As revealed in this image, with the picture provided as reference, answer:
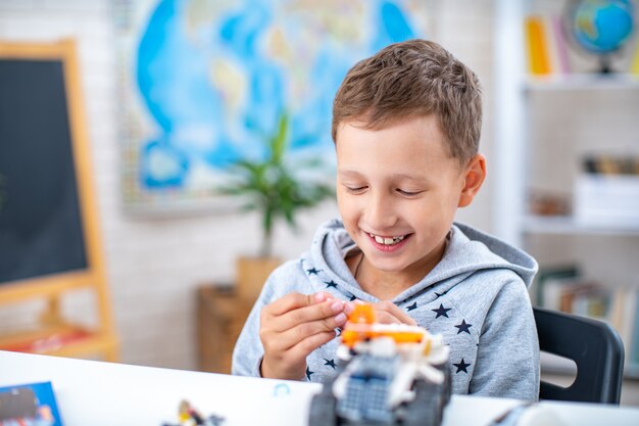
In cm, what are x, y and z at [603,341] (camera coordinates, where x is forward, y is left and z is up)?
(108, -41, -18)

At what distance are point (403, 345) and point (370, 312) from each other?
0.22 ft

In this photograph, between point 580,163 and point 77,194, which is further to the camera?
point 580,163

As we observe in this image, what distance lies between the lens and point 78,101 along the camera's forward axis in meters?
2.58

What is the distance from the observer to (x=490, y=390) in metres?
1.08

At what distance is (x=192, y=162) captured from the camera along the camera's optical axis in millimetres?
3117

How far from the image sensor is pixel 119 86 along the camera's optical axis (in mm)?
2904

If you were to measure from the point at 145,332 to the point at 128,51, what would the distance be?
114cm

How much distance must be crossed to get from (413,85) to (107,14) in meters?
2.10

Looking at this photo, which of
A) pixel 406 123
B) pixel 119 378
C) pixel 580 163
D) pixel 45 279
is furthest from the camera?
pixel 580 163

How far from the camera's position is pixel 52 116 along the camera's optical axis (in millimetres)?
2537

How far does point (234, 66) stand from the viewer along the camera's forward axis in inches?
125

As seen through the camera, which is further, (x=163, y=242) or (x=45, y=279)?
(x=163, y=242)

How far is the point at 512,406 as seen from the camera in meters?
0.71

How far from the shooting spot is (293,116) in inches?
132

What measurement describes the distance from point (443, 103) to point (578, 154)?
10.3 ft

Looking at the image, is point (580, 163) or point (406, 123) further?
point (580, 163)

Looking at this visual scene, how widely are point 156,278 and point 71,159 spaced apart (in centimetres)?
73

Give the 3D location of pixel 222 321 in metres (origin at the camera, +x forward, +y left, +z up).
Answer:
(2.77, 0.36, -0.40)

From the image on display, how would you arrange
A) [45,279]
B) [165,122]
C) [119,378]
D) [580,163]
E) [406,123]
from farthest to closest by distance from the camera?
[580,163], [165,122], [45,279], [406,123], [119,378]

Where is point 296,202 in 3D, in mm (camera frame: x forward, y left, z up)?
(2869, 88, 39)

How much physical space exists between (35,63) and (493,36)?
2.39 m

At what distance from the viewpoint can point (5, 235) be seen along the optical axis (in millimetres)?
2430
